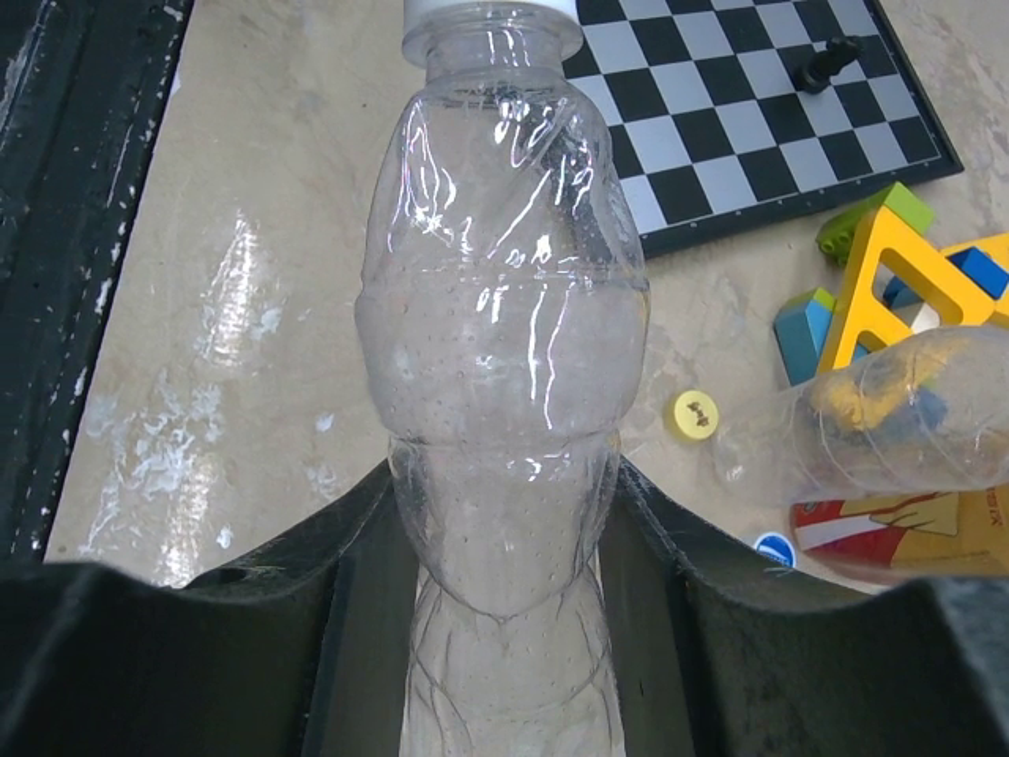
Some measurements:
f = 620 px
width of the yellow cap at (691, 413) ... 3 cm.
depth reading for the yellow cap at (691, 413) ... 36 cm.
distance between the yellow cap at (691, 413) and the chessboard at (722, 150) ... 17 cm.
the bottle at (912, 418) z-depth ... 23 cm.
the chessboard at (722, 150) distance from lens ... 40 cm.
